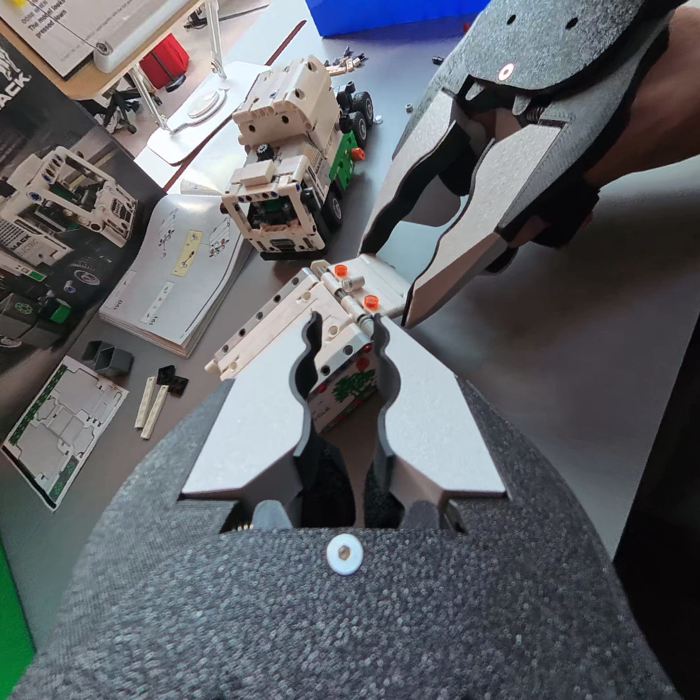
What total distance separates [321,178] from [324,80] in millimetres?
74

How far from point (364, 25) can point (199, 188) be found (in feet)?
1.083

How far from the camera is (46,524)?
0.262 metres

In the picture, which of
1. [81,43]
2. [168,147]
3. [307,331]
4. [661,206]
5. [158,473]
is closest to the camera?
[158,473]

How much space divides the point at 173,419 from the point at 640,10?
344 mm

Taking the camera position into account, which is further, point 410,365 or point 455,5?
point 455,5

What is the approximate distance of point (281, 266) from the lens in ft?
0.948

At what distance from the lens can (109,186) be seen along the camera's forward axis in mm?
349

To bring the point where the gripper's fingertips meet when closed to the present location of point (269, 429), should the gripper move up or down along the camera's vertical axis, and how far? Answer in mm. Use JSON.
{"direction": "down", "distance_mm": 35}

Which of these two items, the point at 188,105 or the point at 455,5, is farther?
the point at 188,105

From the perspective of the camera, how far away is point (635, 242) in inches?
7.31

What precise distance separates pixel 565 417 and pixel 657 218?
0.145 metres

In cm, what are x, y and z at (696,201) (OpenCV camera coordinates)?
(21.6, -9.2, 18.3)

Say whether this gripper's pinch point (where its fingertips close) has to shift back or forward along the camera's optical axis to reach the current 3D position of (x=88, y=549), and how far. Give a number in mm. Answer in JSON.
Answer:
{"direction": "back", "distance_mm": 99}

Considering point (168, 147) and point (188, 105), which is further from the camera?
point (188, 105)

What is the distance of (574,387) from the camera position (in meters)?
0.167

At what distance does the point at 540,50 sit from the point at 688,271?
0.495 feet

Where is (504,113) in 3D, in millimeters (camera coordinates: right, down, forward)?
(76, -117, 146)

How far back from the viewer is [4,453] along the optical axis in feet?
1.060

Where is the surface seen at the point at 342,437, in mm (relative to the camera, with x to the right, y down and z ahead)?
(-5, 60, 201)

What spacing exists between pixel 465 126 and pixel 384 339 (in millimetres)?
131

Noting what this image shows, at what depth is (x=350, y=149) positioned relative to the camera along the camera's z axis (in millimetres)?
281

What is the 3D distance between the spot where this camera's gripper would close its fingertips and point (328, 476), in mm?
105

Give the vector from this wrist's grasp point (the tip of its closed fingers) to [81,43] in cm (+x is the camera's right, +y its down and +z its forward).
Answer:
(-30.0, -32.8, 17.5)

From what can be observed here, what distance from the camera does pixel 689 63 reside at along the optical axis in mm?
117

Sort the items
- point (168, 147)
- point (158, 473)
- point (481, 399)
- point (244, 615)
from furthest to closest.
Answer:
point (168, 147), point (481, 399), point (158, 473), point (244, 615)

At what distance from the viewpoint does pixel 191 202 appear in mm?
359
